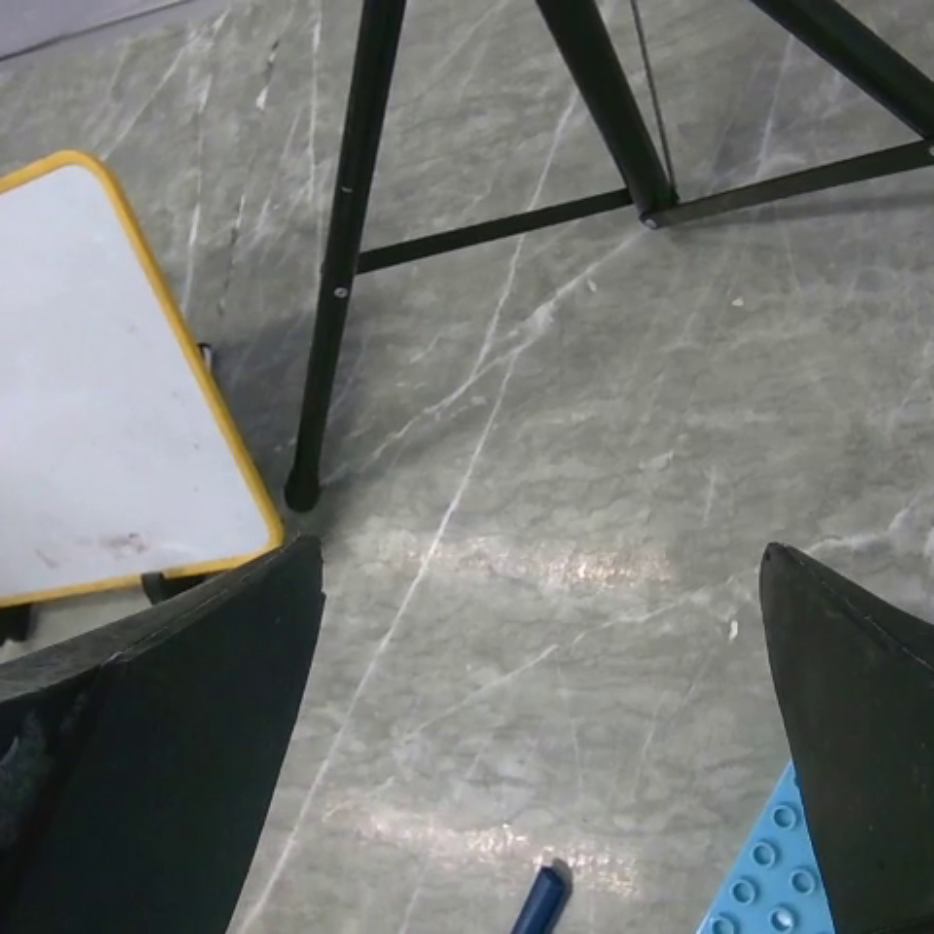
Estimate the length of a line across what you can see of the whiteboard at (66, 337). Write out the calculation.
True size ~ 23.0 cm
Edges: (37, 165), (108, 587)
Apparent size = sqrt((108 - 37)**2 + (587 - 165)**2) = 428 px
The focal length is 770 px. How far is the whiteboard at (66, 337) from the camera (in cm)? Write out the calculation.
Depth = focal length * true size / apparent size = 770 * 23.0 / 428 = 41.4 cm
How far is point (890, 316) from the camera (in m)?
0.338
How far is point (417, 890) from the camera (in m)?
0.355
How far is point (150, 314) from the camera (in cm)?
35.5
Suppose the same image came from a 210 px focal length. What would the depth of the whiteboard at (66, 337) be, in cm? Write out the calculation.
Depth = focal length * true size / apparent size = 210 * 23.0 / 428 = 11.3 cm
